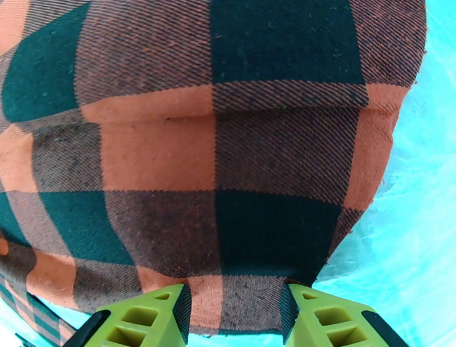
<question>The checked fabric at [202, 144]: how far in front of the fingers, along the direction the hand points? Give it in millimetres. Roughly is fine. Format: JSON</question>
<answer>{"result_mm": 8}</answer>
<question>To point directly at the checked fabric at [202, 144], which way does the arm need to shift in the wrist camera view, upward or downward? Format: JSON</question>
<answer>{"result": "up"}</answer>
<question>With respect to the gripper, is the checked fabric at [202, 144] located on the left or on the right? Format: JSON</question>
<answer>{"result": "left"}</answer>
